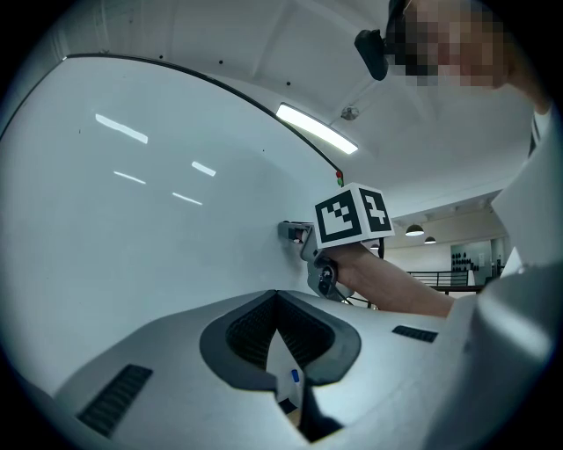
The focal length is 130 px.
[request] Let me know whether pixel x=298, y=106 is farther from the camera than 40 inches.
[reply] Yes.
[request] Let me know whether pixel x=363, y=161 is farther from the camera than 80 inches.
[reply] Yes.
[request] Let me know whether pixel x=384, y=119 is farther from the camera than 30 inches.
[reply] Yes.
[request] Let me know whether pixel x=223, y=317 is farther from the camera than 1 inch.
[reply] Yes.
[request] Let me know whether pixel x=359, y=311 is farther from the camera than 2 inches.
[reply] Yes.
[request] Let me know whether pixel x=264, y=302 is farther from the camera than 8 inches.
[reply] No.
